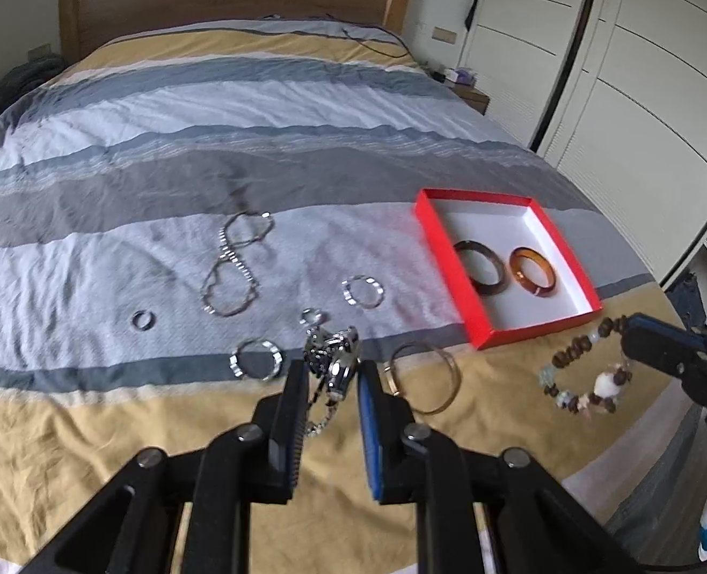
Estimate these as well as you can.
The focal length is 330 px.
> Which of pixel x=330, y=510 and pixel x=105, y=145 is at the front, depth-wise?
It's pixel x=330, y=510.
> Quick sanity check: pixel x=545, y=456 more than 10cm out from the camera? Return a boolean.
True
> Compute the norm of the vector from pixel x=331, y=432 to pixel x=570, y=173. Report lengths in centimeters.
approx 156.2cm
